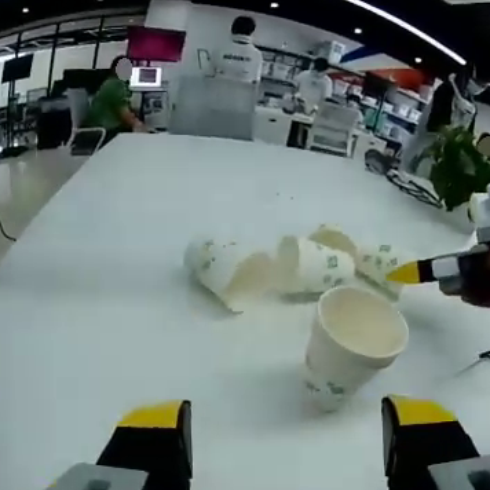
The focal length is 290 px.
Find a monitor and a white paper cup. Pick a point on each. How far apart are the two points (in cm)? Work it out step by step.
Monitor: pixel (161, 46), depth ≈ 191.9 cm
White paper cup: pixel (361, 332), depth ≈ 22.9 cm
Difference across the image ≈ 239.5 cm
Depth difference = 191.9 − 22.9 = 169.0 cm
Total distance = √(difference across the image² + depth difference²) = √(239.5² + 169.0²) = 293.1 cm
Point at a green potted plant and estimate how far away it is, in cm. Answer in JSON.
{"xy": [461, 174], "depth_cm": 69.2}
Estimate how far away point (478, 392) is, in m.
0.279
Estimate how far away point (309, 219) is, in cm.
56.6
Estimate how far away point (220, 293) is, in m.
0.293
